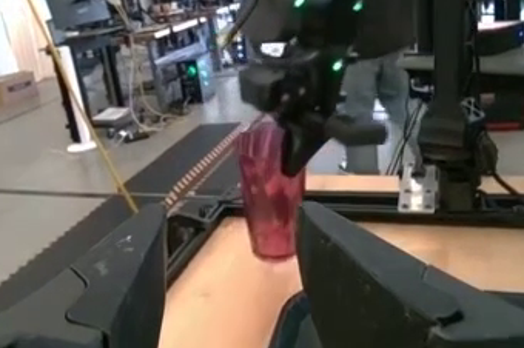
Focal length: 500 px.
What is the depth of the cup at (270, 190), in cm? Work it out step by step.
Real size ~ 7.8 cm
Endpoints: (243, 193), (304, 188)
Size in pixels = sqrt((304 - 243)**2 + (193 - 188)**2) = 61 px
Depth = focal length * real size / size in pixels = 500 * 7.8 / 61 = 63.9 cm
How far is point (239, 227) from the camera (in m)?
0.836
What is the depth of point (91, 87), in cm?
492.1
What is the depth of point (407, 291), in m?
0.066
